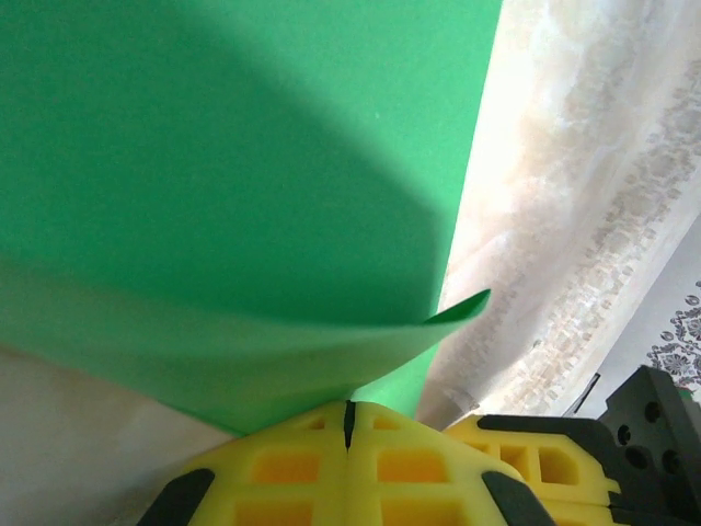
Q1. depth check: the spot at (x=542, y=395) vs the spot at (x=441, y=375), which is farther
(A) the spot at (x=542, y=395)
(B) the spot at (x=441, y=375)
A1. (A) the spot at (x=542, y=395)

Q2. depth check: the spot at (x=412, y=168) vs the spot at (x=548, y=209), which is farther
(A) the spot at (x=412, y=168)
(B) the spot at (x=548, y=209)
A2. (B) the spot at (x=548, y=209)

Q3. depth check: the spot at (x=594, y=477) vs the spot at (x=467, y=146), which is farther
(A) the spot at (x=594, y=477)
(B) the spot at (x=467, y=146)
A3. (A) the spot at (x=594, y=477)

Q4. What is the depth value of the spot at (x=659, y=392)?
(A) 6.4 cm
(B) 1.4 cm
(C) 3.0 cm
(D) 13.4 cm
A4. (D) 13.4 cm

